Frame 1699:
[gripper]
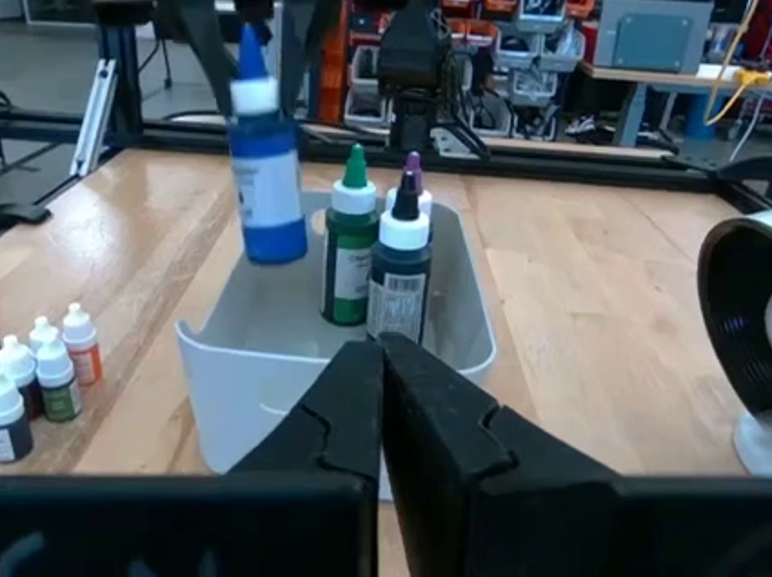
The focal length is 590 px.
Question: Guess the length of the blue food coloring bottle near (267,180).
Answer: 120 millimeters

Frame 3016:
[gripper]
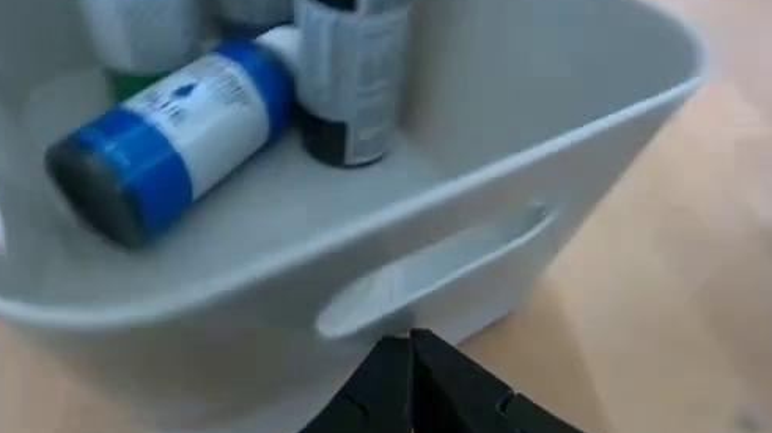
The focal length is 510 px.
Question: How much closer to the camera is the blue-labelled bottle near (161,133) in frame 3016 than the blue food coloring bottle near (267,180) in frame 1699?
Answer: 149 millimeters

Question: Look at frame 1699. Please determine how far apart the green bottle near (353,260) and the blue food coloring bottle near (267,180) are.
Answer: 99 millimeters

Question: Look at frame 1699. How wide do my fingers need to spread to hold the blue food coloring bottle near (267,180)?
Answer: 32 millimeters

